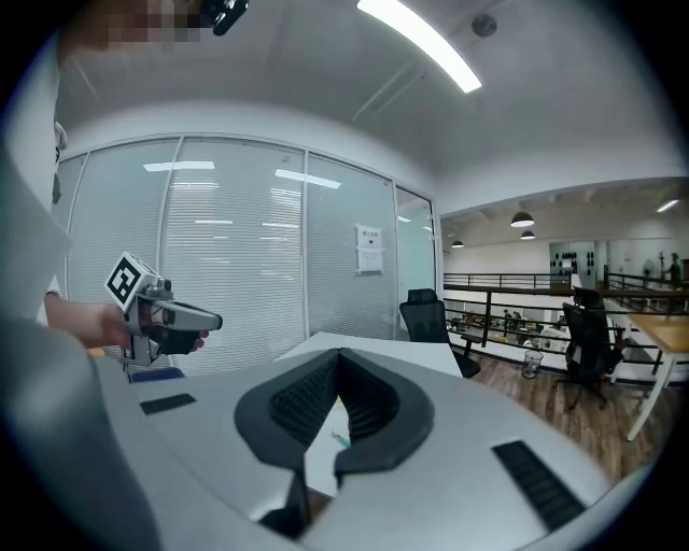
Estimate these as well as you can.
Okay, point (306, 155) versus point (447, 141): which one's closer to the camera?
point (306, 155)
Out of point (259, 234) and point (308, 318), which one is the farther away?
point (308, 318)
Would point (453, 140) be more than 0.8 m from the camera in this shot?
Yes.
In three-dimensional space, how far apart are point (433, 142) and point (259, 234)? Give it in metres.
3.2
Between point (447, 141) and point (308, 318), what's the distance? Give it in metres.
3.3
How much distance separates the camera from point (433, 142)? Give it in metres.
2.2
